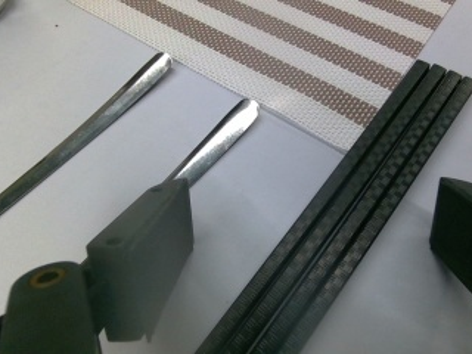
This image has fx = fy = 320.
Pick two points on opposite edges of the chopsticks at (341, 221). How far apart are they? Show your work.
Real size ≈ 2.3 cm
Edge pixels: (312, 199), (371, 244)
Size in the image = √((371 - 312)² + (244 - 199)²) = 74 px
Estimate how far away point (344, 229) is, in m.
0.099
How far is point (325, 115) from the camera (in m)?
0.125
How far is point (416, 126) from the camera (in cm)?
11.7
